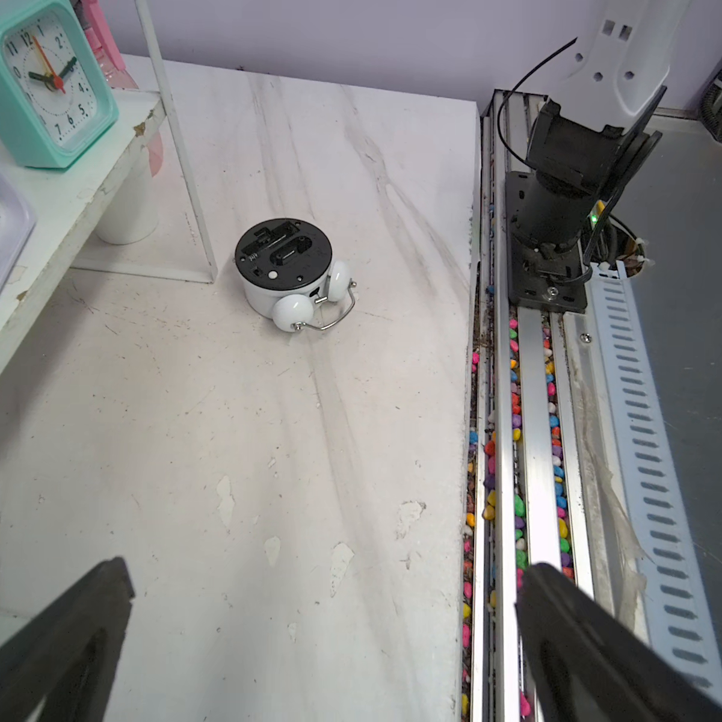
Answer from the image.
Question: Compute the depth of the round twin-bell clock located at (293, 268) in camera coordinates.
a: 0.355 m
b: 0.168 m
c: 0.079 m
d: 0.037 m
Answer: a

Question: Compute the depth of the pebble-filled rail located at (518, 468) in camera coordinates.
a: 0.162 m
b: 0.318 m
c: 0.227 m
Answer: b

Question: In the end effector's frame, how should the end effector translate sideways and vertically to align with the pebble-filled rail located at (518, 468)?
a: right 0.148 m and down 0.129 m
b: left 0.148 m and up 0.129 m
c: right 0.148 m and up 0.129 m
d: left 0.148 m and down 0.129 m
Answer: a

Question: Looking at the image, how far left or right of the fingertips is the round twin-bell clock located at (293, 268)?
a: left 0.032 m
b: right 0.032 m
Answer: a

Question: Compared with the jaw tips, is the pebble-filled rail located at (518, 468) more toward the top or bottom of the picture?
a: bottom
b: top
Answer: b

